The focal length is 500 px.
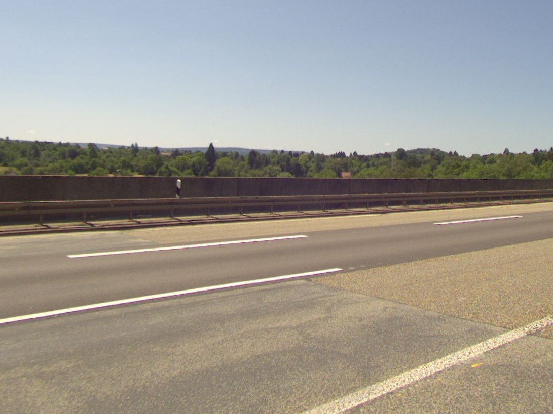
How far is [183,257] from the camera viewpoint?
30.5 feet

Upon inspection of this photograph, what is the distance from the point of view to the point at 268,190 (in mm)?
19569

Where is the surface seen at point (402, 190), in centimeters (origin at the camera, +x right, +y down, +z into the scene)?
(631, -78, 2467)

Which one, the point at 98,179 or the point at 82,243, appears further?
the point at 98,179

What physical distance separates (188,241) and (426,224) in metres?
8.23

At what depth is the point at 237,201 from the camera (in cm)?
1738

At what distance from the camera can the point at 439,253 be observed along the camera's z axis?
393 inches

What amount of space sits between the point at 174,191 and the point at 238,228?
357 cm

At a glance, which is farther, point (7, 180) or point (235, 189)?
point (235, 189)

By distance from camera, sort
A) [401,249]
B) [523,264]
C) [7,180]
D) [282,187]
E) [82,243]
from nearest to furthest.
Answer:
[523,264]
[401,249]
[82,243]
[7,180]
[282,187]

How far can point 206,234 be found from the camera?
13.0 metres

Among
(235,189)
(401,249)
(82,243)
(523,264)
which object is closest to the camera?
(523,264)

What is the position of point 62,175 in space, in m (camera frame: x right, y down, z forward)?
(-6.18, -0.90, 14.98)

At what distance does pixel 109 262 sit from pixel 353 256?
4.36 m

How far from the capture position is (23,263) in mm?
8694

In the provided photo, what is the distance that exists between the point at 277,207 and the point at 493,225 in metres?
8.07

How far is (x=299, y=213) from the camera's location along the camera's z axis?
61.6 ft

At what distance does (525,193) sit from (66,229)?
26.8 m

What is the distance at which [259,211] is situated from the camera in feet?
61.7

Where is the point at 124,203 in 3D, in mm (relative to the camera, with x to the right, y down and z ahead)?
(-4401, -108, 14995)

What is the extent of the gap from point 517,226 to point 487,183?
15.3m

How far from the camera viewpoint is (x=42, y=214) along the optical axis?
1476 cm

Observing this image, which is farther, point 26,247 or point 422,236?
point 422,236
